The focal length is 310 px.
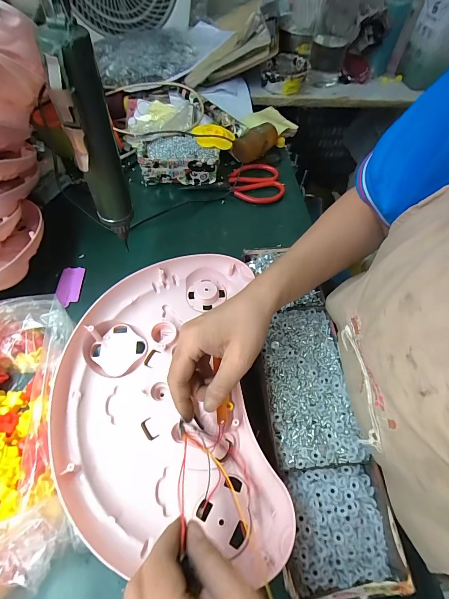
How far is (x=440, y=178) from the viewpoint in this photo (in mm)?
222

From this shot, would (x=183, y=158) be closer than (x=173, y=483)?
No

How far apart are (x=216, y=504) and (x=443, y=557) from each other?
0.185 metres

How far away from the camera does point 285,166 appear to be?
2.098ft

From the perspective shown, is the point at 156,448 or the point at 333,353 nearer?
the point at 156,448

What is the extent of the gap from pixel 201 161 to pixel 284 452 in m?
0.483

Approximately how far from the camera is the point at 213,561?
0.661 feet

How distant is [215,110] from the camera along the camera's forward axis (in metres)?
0.631

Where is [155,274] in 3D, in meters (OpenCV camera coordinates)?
(-0.092, -0.034, 0.409)

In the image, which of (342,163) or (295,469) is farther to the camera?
(342,163)

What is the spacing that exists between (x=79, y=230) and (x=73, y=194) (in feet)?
0.199

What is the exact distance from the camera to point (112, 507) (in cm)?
28.5

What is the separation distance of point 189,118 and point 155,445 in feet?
2.069

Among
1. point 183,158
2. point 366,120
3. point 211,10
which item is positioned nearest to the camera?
point 183,158

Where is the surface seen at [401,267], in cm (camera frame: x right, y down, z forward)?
(12.9, -2.3, 22.3)

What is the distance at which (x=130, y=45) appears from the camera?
2.217 feet

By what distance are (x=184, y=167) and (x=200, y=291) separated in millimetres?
277

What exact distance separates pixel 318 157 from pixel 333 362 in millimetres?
1035

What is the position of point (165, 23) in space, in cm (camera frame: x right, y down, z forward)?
(-14.5, -67.3, 74.6)

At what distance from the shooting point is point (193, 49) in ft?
2.331

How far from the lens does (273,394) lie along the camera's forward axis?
35.3cm

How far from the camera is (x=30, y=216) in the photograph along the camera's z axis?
490 millimetres

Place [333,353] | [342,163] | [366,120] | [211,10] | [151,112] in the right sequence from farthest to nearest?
[342,163] > [211,10] > [366,120] > [151,112] > [333,353]
